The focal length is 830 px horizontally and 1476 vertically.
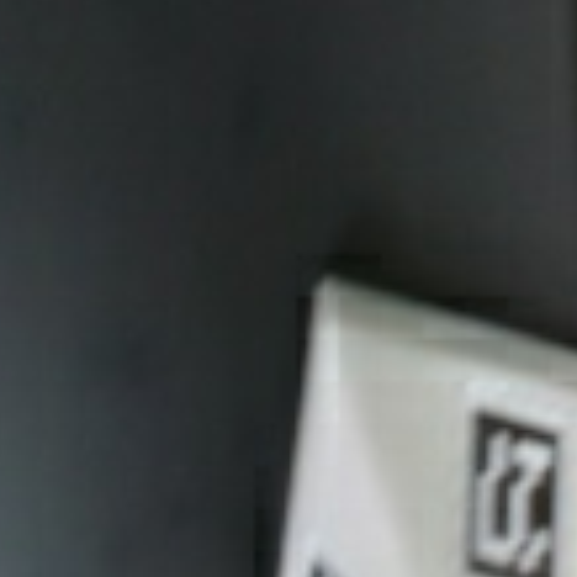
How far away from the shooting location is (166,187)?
0.17 metres

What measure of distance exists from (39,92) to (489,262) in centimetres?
9.4

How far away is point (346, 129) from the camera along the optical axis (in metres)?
0.17

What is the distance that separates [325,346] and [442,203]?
30 millimetres

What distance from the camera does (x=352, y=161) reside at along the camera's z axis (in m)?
0.17

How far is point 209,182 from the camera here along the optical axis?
0.565 feet

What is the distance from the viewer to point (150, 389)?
0.19 m

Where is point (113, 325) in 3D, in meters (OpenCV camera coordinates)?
(-0.037, 0.004, 0.182)

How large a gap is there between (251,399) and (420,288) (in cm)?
4.0

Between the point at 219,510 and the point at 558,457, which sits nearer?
the point at 558,457

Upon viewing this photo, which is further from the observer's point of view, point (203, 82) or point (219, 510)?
point (219, 510)

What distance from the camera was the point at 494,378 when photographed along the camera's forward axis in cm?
17.0

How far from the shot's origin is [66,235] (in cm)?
17.5

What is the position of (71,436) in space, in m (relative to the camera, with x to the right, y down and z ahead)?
(-0.048, 0.019, 0.190)

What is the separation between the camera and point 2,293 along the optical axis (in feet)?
0.59

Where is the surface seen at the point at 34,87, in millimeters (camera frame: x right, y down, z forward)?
(-49, -22, 166)

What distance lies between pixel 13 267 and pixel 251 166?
0.05 meters

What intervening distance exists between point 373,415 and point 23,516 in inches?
3.24

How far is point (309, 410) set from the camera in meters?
0.18

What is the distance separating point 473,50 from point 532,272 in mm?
33

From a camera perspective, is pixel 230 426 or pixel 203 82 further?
pixel 230 426
